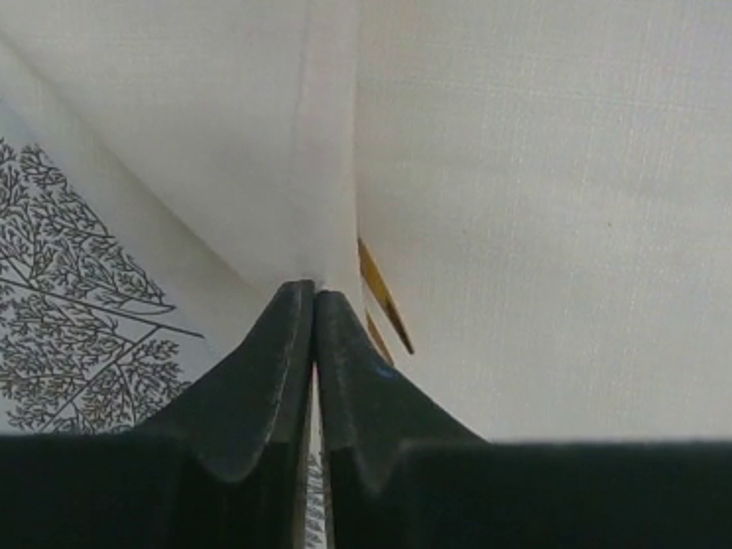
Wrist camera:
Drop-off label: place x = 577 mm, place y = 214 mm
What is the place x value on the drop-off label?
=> 577 mm
How far does the camera sit from the spot at 374,272 (centimeters)? Round it. Number only.
=> 18
From the cloth at 593,30, how far is the spot at 494,347 (centimeters)? Round it. Number only.
=> 8
Report the depth value at the cloth at 593,30. Report lengths in centimeters. Round it. Number only.
=> 16
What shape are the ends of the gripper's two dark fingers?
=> They taper to narrow tips.
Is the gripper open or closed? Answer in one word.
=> Closed
the spot at 168,426 further than 10 cm from cam
True or false?
=> False.
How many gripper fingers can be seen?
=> Two gripper fingers can be seen.
